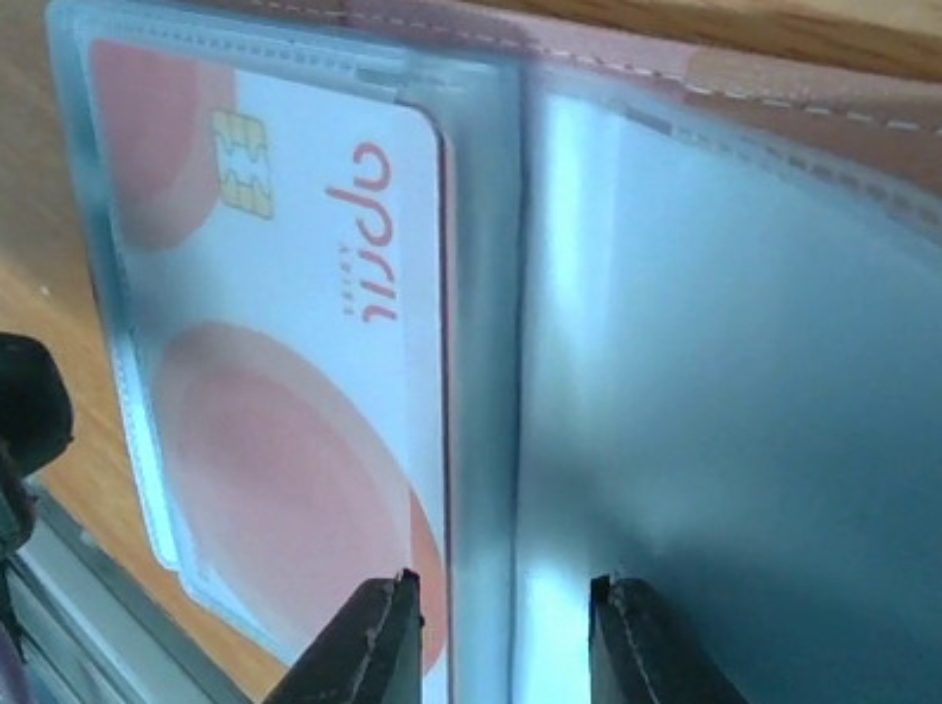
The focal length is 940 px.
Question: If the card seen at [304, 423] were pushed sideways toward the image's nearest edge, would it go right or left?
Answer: left

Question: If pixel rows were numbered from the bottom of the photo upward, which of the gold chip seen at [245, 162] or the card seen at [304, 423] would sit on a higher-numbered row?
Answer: the gold chip

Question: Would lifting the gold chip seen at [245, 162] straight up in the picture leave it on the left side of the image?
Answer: yes

